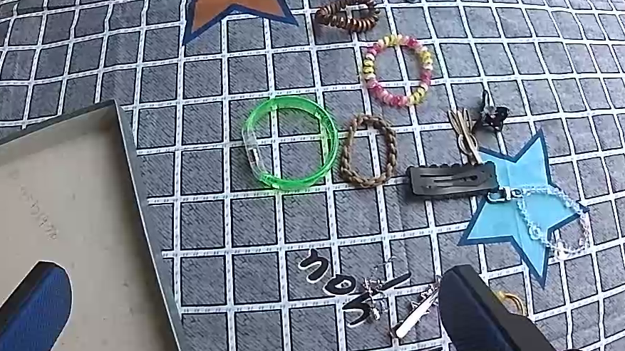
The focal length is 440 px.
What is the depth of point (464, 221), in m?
0.32
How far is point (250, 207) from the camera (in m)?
0.34
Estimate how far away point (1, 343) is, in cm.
7.6
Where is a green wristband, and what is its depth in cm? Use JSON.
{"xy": [328, 133], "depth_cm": 35.3}
